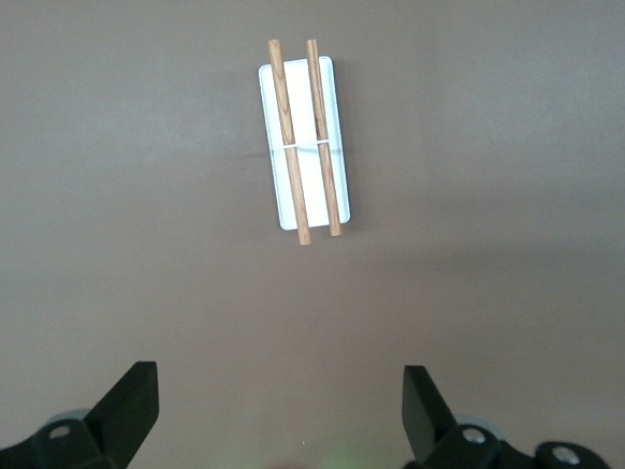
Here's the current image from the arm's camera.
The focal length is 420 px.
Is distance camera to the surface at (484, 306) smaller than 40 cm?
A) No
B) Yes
A
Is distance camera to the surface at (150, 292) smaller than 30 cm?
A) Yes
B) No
B
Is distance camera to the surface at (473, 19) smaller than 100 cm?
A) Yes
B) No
A
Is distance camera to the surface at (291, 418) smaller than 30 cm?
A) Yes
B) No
B
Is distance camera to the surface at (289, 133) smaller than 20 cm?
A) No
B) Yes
A
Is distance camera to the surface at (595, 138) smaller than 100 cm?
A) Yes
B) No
A
